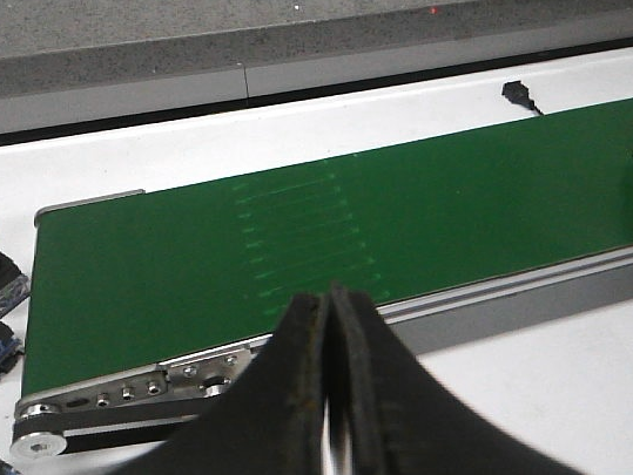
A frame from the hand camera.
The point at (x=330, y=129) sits 24 in from the camera.
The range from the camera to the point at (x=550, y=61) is 27 in.
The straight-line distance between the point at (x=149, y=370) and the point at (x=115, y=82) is 13 in.
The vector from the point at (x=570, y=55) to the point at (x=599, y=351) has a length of 16 in.
